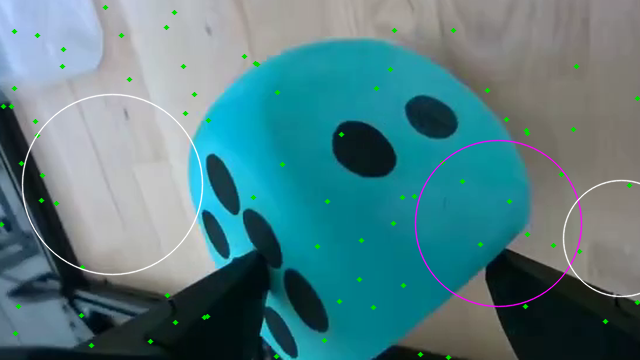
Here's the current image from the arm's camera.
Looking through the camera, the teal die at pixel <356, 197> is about 0.080 metres away.
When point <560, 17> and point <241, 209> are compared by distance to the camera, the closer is point <241, 209>.
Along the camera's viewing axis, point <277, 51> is 0.183 metres out.
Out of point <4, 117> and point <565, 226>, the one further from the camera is point <4, 117>.
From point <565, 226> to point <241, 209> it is 0.123 metres.
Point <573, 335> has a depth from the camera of 0.069 metres.
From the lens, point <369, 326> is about 0.083 metres away.
